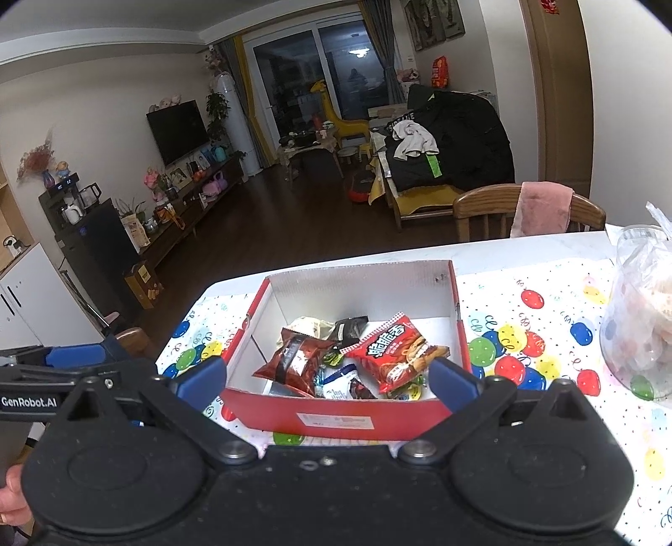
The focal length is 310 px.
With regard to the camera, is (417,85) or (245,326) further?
(417,85)

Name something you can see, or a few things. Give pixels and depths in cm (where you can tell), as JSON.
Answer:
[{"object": "red bag", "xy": [393, 353], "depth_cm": 35.7}, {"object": "plastic bag", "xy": [643, 311]}]

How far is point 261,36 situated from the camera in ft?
11.636

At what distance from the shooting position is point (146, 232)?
8.219 ft

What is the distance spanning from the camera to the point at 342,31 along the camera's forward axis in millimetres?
3447

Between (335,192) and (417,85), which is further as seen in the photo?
(417,85)

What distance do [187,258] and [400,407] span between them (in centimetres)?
282.4

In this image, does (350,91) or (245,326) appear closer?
(245,326)

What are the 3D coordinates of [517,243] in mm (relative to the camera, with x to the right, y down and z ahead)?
(386, -86, 554)

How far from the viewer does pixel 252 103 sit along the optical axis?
13.563 ft

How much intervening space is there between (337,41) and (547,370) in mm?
4922

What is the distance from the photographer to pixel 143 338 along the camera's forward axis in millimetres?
653

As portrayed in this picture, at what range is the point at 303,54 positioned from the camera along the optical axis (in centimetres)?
374.4

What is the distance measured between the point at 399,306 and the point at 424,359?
0.458 feet

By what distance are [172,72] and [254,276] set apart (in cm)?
404.5

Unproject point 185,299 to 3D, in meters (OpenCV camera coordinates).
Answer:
(-1.055, 0.101, 2.129)

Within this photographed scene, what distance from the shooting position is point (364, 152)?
12.163ft

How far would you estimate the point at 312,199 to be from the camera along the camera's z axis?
9.998 ft
